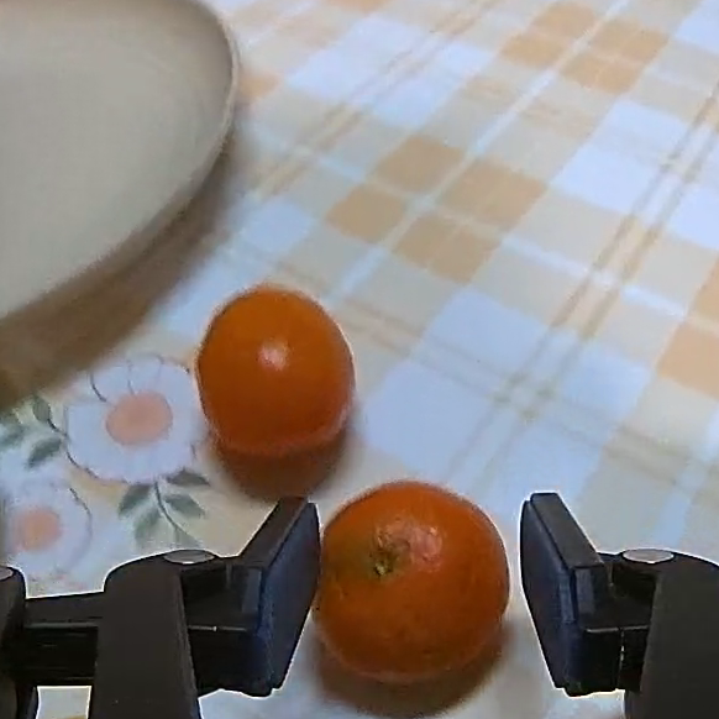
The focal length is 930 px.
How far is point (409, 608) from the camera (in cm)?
16.0
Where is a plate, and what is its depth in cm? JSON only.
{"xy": [88, 117], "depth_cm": 30.1}
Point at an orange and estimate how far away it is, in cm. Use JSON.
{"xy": [410, 565], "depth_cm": 16.3}
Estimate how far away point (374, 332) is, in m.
0.242
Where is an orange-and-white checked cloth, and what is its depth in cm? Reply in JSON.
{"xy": [706, 241], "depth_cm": 26.1}
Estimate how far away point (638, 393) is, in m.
0.226
